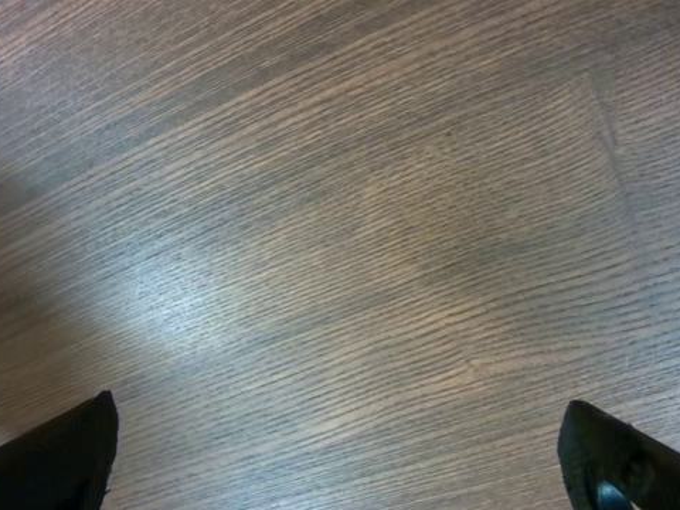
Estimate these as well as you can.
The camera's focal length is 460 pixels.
camera range to the desk at <343, 213>: 19 centimeters
the desk at <343, 213> to pixel <21, 115> dist: 15 centimeters
distance from camera to pixel <21, 115>: 20 centimeters
pixel <333, 84> depth estimate: 18 centimeters
pixel <582, 275> z-depth: 18 centimeters
pixel <289, 126> depth from viewpoint: 18 centimeters
pixel <201, 68> distance from viewpoint: 18 centimeters
